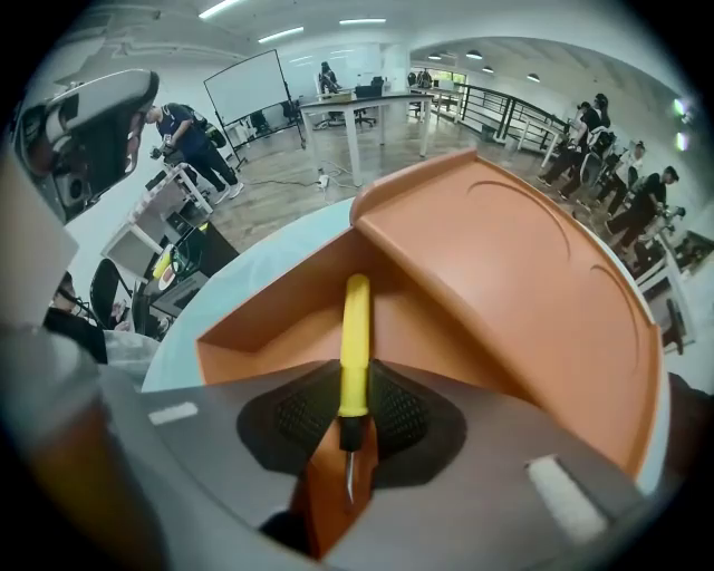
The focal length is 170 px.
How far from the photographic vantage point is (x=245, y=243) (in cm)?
126.3

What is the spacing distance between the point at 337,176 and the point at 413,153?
1083 mm

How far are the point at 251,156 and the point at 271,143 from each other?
0.634 meters

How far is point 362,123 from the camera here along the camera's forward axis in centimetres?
277.8

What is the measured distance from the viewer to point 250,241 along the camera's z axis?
126.7 cm

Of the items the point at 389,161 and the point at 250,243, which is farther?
the point at 389,161

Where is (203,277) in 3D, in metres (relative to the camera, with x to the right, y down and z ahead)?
(-0.634, -0.009, 0.554)

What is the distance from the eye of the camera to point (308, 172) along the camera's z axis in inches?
68.95

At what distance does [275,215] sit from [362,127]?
278.6 centimetres

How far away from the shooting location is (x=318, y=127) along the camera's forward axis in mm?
2868

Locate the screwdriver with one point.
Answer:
(355,346)

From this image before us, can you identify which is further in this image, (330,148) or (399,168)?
(330,148)

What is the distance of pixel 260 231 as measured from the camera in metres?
1.313

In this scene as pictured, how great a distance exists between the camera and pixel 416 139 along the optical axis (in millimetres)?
2059

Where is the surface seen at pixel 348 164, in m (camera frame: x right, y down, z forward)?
(-0.100, -1.338, 1.740)

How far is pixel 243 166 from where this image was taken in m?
2.340

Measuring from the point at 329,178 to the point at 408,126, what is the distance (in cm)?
243.4
